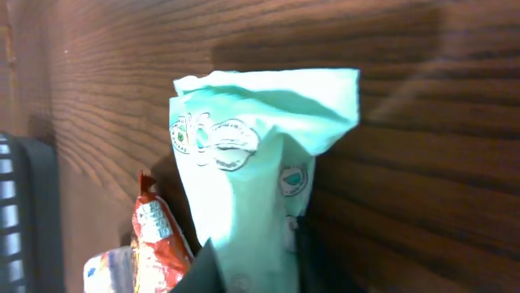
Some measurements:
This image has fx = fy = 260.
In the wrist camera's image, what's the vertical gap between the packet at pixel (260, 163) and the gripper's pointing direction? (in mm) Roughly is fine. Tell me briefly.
A correction of 37 mm up.
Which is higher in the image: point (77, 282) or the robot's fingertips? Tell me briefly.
In the image, the robot's fingertips appear higher than point (77, 282).
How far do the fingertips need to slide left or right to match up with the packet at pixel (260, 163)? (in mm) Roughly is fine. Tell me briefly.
Around 1 mm right.
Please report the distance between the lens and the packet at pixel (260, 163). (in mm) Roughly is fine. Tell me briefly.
About 70 mm.
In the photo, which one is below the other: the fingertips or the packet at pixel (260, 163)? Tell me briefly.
In the photo, the fingertips are below the packet at pixel (260, 163).
